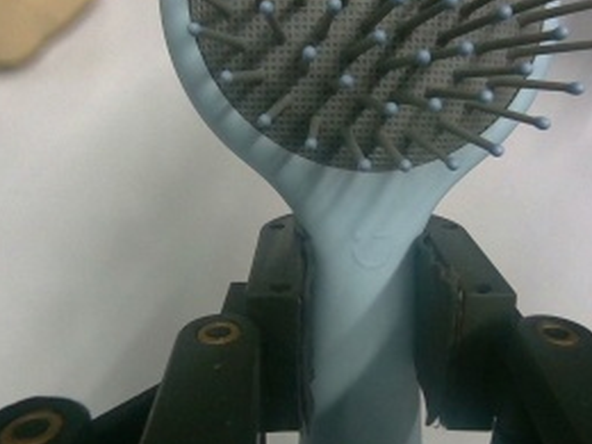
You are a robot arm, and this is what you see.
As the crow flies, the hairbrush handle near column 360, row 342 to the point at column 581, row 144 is 23 cm.
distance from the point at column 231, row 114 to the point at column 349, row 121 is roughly 2 cm
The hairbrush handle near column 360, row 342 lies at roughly 9 cm from the camera.
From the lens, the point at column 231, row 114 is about 9 cm away.
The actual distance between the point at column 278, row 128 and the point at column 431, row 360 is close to 5 cm.
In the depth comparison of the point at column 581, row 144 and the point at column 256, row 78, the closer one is the point at column 256, row 78.
